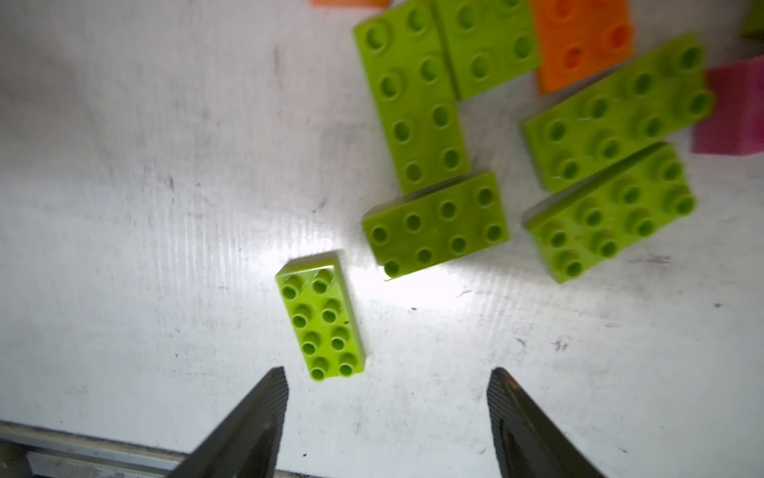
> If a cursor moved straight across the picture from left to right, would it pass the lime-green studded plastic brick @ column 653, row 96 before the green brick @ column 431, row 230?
no
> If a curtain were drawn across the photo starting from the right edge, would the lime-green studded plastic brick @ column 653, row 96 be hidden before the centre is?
yes
